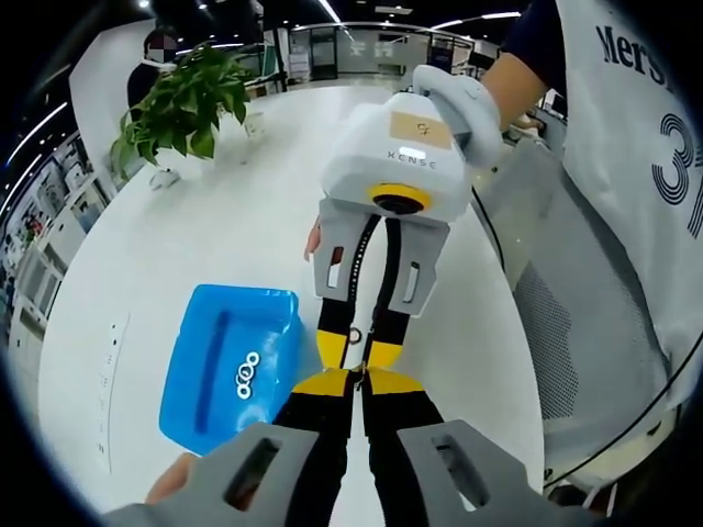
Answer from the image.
Query: Which is nearer to the camera, would you say: the point at (173, 169) or the point at (168, 242)?
Result: the point at (168, 242)
Query: Which is nearer to the camera, would you say: the point at (425, 180) or the point at (243, 103)?
Result: the point at (425, 180)
Query: What's the camera depth reading for the point at (399, 383)?
Result: roughly 9.0 centimetres
Query: How much is the distance from the point at (464, 83) to the point at (425, 180)?
Result: roughly 5.8 centimetres
